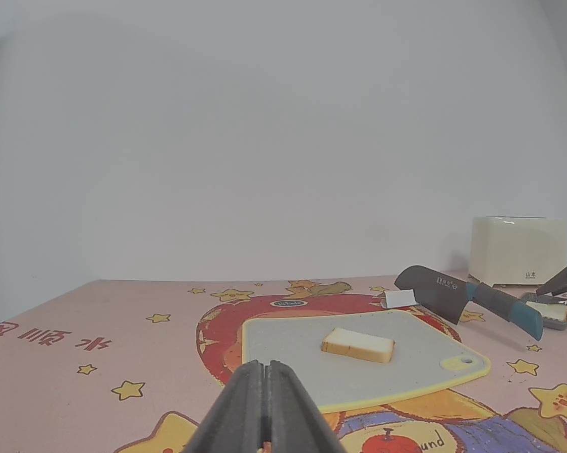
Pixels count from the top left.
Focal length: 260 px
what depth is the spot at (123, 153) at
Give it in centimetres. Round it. ~57 centimeters.
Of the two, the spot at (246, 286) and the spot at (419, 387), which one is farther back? The spot at (246, 286).
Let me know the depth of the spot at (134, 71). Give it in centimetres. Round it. ~57 centimeters.
